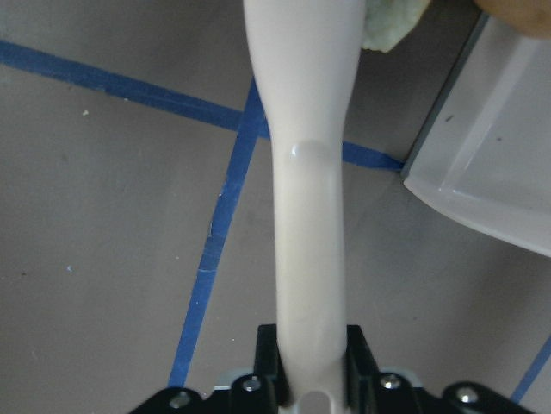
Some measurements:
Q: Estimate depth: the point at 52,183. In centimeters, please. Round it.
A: 20 cm
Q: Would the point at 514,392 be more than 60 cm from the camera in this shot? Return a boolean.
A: False
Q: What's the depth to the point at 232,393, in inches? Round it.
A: 4 in
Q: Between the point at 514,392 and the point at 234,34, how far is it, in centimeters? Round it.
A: 30 cm
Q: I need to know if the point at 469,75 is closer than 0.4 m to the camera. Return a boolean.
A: True
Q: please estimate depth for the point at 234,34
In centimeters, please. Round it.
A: 18 cm
